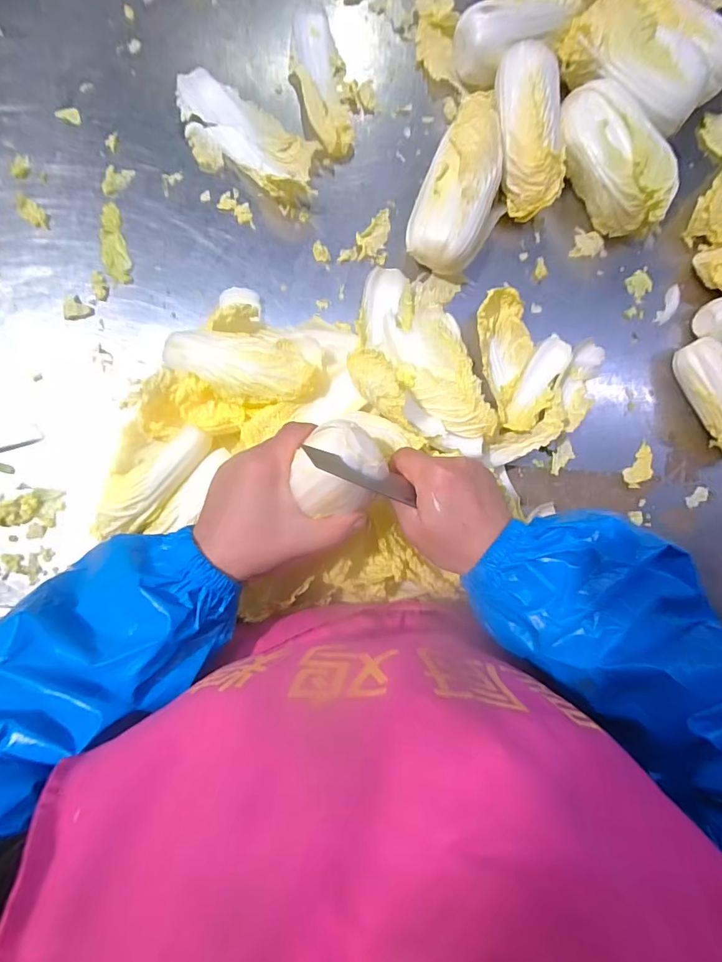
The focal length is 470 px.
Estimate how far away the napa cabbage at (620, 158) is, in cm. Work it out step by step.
Endpoints: (577, 87), (653, 230)
True size ≈ 17.0 cm
Size in the image = √((653 - 577)² + (230 - 87)²) = 162 px
Depth = focal length · true size / size in the image = 470 · 17.0 / 162 = 49.3 cm
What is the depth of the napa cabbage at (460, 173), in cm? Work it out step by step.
Endpoints: (493, 94), (427, 270)
True size ≈ 19.1 cm
Size in the image = √((493 - 427)² + (270 - 94)²) = 188 px
Depth = focal length · true size / size in the image = 470 · 19.1 / 188 = 47.8 cm
